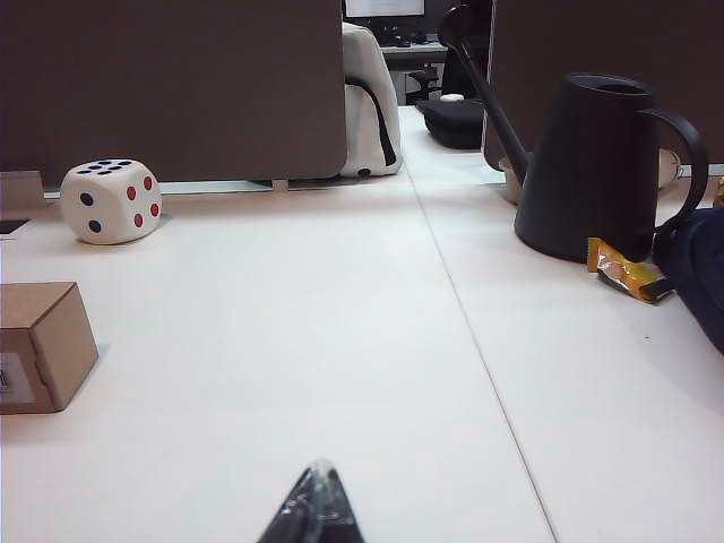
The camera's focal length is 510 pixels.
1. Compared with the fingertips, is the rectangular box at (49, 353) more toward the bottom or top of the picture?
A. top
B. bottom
A
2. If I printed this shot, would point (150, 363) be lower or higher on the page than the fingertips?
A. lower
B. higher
B
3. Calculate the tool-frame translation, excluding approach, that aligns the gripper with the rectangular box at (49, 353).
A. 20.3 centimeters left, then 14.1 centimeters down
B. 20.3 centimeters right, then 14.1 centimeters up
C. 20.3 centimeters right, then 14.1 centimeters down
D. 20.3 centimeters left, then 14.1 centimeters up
A
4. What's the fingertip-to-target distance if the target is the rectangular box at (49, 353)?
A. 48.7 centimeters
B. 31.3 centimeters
B
